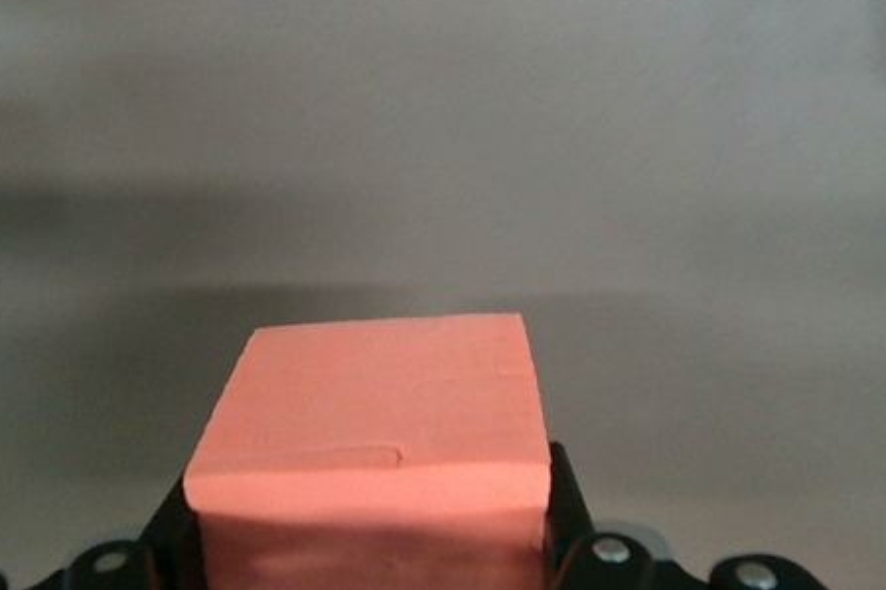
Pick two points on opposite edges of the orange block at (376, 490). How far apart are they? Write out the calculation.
Actual size ≈ 6.0 cm
Edge pixels: (186, 490), (547, 490)
Size in the image = 547 − 186 = 361 px
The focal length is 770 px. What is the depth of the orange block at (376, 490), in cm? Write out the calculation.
Distance = focal length × actual size ÷ size in the image = 770 × 6.0 ÷ 361 = 12.8 cm
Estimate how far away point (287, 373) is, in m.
0.156
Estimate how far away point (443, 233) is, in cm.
28.3
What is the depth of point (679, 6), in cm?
27.0
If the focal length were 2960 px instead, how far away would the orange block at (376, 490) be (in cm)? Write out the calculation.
Distance = focal length × actual size ÷ size in the image = 2960 × 6.0 ÷ 361 = 49.2 cm
